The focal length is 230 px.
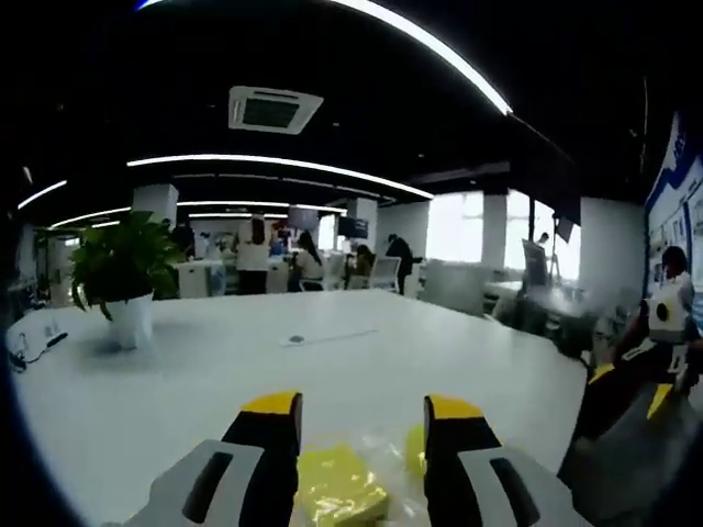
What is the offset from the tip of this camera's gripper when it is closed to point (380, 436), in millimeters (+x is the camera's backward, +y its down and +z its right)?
(-138, 145, 25)

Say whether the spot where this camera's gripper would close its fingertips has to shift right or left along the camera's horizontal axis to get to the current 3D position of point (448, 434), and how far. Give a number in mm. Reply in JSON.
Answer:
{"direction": "right", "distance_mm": 33}

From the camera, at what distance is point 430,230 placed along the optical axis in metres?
5.567

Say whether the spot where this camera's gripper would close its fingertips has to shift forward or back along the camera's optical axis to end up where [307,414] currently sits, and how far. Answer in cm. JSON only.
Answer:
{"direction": "forward", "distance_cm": 17.2}

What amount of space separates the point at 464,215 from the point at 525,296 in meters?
4.695

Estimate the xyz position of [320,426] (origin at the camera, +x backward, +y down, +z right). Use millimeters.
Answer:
(-273, 188, -59)

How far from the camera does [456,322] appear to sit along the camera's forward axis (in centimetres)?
79.5

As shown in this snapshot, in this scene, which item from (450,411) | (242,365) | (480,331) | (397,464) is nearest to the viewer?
(450,411)

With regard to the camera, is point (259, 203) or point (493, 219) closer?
point (493, 219)

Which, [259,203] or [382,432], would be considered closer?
[382,432]

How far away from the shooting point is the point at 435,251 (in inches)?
214.33

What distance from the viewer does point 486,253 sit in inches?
174.76

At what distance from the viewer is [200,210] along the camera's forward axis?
5011mm

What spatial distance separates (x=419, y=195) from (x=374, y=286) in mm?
3518

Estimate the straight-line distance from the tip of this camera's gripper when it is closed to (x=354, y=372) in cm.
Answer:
32.7

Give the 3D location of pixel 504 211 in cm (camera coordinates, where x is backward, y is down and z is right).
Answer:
(-402.9, -159.8, 293.7)

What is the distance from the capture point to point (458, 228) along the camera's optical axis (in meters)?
4.953

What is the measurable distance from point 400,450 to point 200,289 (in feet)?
10.191

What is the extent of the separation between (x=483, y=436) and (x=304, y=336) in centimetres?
57.2

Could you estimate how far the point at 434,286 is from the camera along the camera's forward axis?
1.648 metres

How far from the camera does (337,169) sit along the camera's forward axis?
3989mm

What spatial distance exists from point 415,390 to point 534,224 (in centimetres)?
94.7

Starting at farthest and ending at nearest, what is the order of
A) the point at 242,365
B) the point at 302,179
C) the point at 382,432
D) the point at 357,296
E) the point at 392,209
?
the point at 392,209 → the point at 302,179 → the point at 357,296 → the point at 242,365 → the point at 382,432

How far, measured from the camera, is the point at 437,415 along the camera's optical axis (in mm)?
81

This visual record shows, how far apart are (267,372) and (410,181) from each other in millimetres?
4928

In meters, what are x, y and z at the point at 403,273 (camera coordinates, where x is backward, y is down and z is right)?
(-3.596, -0.217, 0.619)
